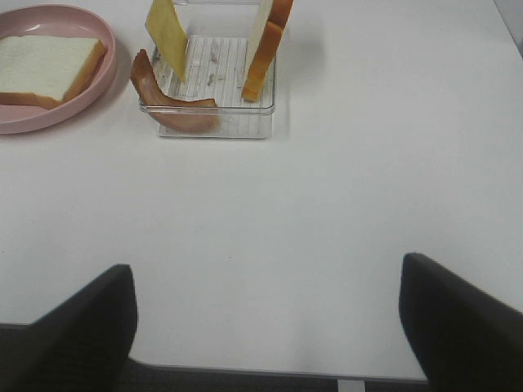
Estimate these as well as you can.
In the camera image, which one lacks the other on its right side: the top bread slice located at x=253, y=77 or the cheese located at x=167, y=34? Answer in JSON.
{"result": "the top bread slice"}

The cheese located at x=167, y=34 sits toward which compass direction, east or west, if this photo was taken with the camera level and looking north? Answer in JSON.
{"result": "west"}

